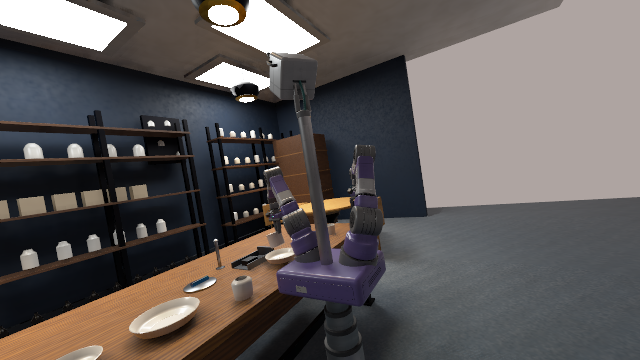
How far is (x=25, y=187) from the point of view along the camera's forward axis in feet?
9.55

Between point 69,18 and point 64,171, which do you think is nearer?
point 69,18

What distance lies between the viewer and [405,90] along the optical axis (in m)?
5.16

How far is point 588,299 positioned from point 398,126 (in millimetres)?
4022

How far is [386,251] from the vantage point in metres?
3.58

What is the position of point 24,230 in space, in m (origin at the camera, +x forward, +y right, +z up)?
(2.868, -3.470, -0.593)

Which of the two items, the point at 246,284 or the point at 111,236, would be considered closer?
the point at 246,284

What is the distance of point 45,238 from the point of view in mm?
3000

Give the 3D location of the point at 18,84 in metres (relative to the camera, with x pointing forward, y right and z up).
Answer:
(2.959, -3.652, 1.157)

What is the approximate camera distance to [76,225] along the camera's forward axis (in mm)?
3244

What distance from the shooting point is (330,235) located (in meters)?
2.10

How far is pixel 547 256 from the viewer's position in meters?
2.68

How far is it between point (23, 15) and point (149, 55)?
1302 millimetres

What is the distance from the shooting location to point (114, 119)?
12.244 ft

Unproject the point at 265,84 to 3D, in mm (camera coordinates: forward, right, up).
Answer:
(5306, -1184, 2075)

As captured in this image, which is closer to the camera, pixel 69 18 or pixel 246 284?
pixel 246 284

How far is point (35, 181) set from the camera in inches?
117.49

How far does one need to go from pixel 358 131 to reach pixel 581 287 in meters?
4.46

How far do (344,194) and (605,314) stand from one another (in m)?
4.70

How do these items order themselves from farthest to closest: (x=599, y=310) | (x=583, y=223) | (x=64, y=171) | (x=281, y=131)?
(x=281, y=131) → (x=583, y=223) → (x=64, y=171) → (x=599, y=310)

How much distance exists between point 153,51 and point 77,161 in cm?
185.7

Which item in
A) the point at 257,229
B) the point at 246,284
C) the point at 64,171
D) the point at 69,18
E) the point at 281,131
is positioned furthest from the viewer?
the point at 281,131

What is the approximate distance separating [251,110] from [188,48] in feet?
8.25
